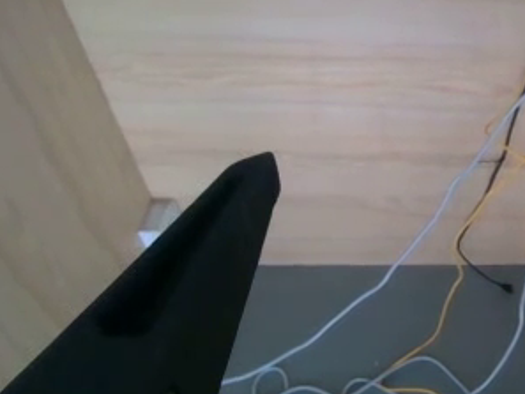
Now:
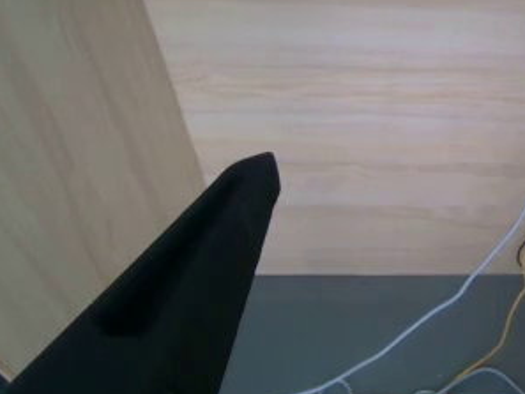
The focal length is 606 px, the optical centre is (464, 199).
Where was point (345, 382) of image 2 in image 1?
[280, 369]
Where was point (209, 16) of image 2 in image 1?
[125, 5]
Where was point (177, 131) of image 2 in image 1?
[103, 120]
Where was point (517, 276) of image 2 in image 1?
[453, 266]
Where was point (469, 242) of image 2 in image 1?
[410, 233]
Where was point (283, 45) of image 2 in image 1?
[202, 33]
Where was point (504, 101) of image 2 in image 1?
[428, 90]
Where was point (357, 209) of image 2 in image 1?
[295, 198]
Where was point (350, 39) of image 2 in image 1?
[267, 28]
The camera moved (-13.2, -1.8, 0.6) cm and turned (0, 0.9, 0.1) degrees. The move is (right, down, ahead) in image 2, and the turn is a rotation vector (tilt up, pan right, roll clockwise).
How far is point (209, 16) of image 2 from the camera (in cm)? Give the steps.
Same point in image 1: (125, 5)
Lens distortion: small
Without the rotation = (125, 5) rotated by (0, -0.9, -0.1) degrees = (112, 4)
Shift in x = 112 - 209 = -97 px
Pixels from centre = 112 - 464 = -352 px
Depth = (focal length × move right - pixels from centre × move ahead) / shift = (606 × (-13.2) - (-352) × 0.6) / (-97) = (-7999.2 - (-211.2)) / (-97) = -7788 / (-97) = 80.3 cm
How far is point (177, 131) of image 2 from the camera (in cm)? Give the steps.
Same point in image 1: (103, 120)
Lens distortion: small
Without the rotation = (103, 120) rotated by (0, -0.9, -0.1) degrees = (90, 120)
Shift in x = 90 - 177 = -87 px
Pixels from centre = 90 - 464 = -374 px
Depth = (focal length × move right - pixels from centre × move ahead) / shift = (606 × (-13.2) - (-374) × 0.6) / (-87) = (-7999.2 - (-224.4)) / (-87) = -7774.8 / (-87) = 89.4 cm
